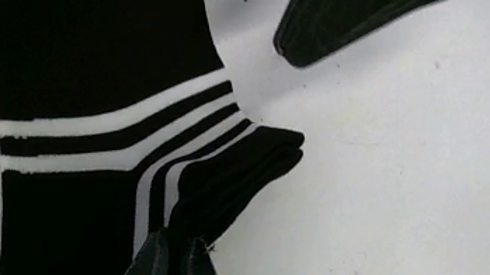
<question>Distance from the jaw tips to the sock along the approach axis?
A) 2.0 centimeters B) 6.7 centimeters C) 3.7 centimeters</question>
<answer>C) 3.7 centimeters</answer>
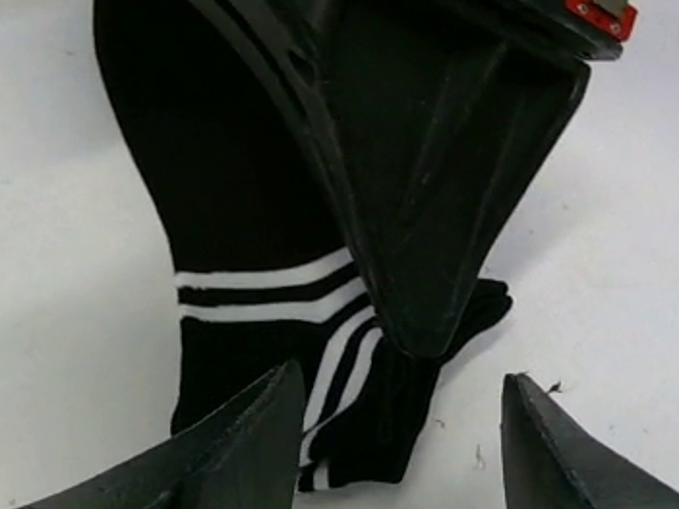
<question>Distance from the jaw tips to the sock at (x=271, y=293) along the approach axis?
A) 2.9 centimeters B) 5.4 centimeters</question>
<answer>B) 5.4 centimeters</answer>
